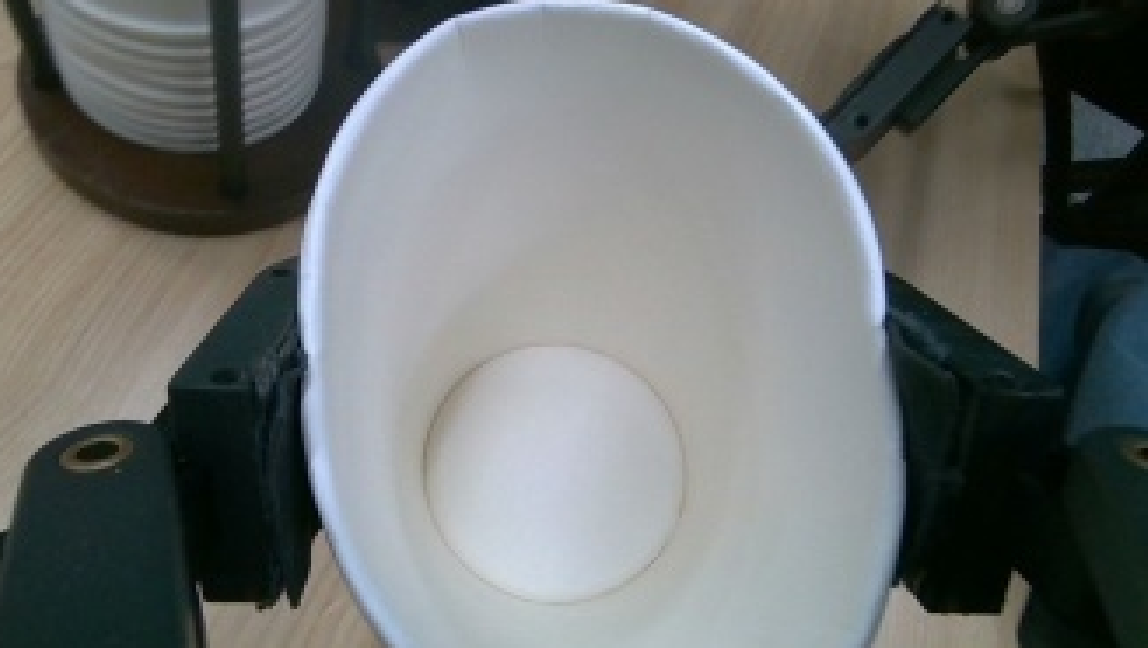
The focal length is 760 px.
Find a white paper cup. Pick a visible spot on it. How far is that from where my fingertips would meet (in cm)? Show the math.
Where the fingertips would meet: pixel (561, 307), depth ≈ 11.2 cm
White paper cup: pixel (600, 404), depth ≈ 14.9 cm
Forward = object depth - fingertip depth = 14.9 - 11.2 = 3.7 cm
Right of the fingertips ≈ 1.1 cm
Down from the fingertips ≈ 2.0 cm
Total distance = √(forward² + right² + down²) = √(3.7² + 1.1² + 2.0²) = 4.3 cm
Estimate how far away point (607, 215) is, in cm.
12.3
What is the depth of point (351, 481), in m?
0.079
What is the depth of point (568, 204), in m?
0.122
